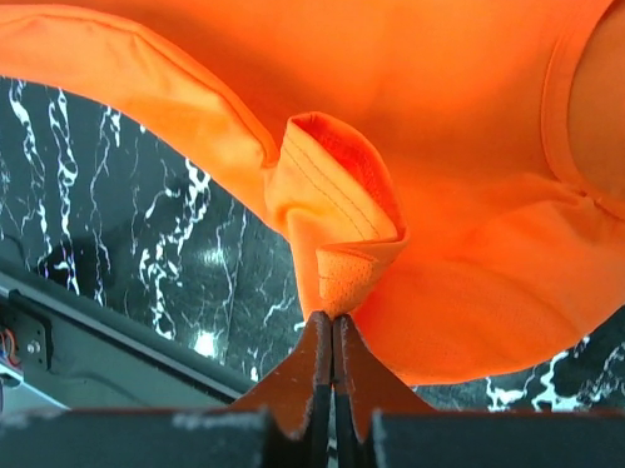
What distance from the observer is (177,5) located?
0.37 meters

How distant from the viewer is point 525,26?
11.08 inches

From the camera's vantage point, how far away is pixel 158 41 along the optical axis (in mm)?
310

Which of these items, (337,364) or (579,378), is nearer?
(337,364)

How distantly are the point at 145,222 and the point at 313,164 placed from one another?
320 mm

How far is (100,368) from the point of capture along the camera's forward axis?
54.8cm

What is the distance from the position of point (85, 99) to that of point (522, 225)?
392 millimetres

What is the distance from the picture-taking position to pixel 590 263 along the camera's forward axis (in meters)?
0.25

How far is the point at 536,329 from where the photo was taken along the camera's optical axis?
22.6 centimetres

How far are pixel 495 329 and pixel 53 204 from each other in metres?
0.46

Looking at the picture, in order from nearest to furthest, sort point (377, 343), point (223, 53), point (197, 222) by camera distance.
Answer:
point (377, 343) → point (223, 53) → point (197, 222)

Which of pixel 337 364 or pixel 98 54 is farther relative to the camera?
pixel 98 54

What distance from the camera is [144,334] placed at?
505mm

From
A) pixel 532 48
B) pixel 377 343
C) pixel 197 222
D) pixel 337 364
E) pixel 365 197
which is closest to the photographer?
pixel 337 364

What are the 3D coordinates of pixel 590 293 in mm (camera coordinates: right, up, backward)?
(143, -31, -243)

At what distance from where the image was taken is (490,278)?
0.24 metres

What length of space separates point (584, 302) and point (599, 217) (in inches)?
2.55

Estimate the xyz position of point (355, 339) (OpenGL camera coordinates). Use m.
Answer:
(0.010, -0.025, -0.116)

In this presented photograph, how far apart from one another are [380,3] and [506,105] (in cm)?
10.4

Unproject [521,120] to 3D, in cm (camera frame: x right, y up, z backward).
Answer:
(12.8, 6.9, -29.6)

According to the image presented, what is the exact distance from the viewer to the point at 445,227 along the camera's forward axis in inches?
11.31

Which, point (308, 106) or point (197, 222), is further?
point (197, 222)

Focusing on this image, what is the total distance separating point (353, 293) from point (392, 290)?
78 mm
